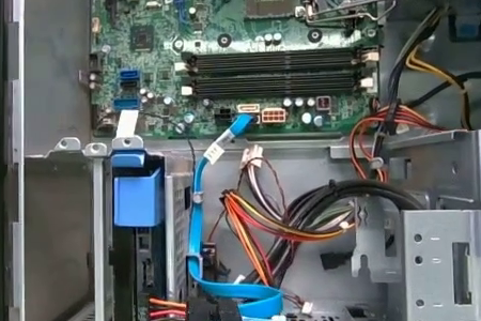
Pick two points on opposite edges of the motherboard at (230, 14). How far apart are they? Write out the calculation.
Physical size ≈ 24.6 cm
Edge pixels: (92, 14), (384, 14)
Apparent size = 384 − 92 = 292 px
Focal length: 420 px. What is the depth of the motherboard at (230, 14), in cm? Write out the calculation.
Distance = focal length × physical size ÷ apparent size = 420 × 24.6 ÷ 292 = 35.4 cm
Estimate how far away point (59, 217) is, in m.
0.321
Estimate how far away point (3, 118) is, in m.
0.222
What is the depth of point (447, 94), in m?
0.340
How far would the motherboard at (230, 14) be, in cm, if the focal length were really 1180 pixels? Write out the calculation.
Distance = focal length × physical size ÷ apparent size = 1180 × 24.6 ÷ 292 = 99.4 cm
